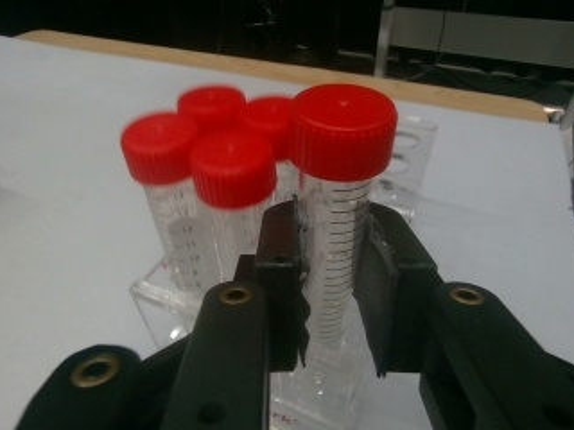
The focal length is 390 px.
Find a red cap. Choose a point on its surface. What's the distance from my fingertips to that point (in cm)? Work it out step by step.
Where the fingertips would meet: pixel (320, 237), depth ≈ 11.2 cm
Red cap: pixel (345, 113), depth ≈ 6.7 cm
Forward = object depth - fingertip depth = 6.7 - 11.2 = -4.5 cm
Right of the fingertips ≈ 0.1 cm
Down from the fingertips ≈ -2.4 cm
Total distance = √(forward² + right² + down²) = √((-4.5)² + 0.1² + (-2.4)²) = 5.1 cm
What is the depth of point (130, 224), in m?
0.263
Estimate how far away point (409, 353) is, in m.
0.078
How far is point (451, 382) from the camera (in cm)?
6.7
